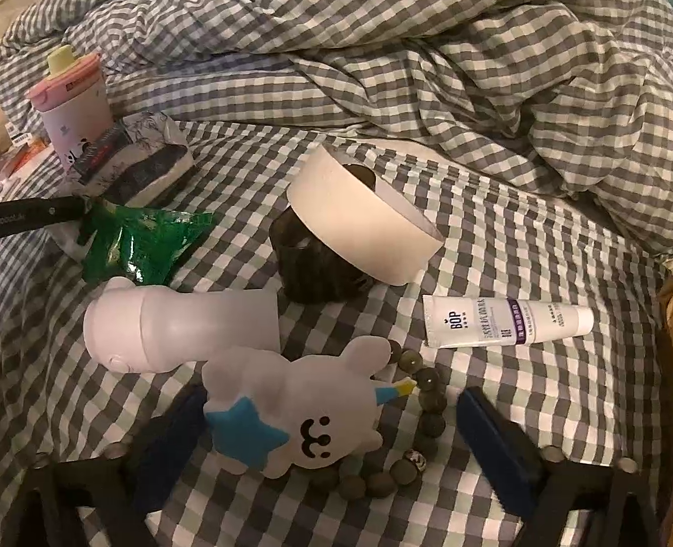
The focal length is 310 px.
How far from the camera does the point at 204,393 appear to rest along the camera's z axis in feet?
0.31

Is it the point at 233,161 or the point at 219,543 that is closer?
the point at 219,543

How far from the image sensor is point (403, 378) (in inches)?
5.66

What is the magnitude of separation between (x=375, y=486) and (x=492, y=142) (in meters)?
0.28

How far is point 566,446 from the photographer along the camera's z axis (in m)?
0.11

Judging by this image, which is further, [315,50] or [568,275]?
[315,50]

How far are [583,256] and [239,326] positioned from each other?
258 mm

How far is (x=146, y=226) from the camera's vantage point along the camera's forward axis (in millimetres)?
169

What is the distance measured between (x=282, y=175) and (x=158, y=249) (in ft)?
0.36

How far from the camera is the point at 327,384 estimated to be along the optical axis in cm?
9.8

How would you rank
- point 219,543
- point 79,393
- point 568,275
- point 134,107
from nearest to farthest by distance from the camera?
point 219,543 → point 79,393 → point 568,275 → point 134,107

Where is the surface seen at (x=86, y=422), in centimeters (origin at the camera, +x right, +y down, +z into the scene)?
(-13.2, 7.5, 11.0)

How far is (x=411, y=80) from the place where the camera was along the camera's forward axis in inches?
9.54

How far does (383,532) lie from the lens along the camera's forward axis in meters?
0.10

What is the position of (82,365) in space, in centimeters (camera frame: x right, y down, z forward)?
(-14.6, 4.9, 12.9)

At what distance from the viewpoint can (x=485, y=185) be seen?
9.26 inches

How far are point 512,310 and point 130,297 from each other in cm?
19.8

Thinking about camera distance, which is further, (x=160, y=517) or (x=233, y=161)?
(x=233, y=161)

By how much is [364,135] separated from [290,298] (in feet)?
0.65

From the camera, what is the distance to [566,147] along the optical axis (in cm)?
19.1

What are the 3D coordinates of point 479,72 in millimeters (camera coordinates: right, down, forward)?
(120, -174, 205)

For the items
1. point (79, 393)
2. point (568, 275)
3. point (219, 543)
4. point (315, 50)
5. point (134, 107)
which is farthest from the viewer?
point (134, 107)

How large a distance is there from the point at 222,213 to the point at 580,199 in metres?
0.33
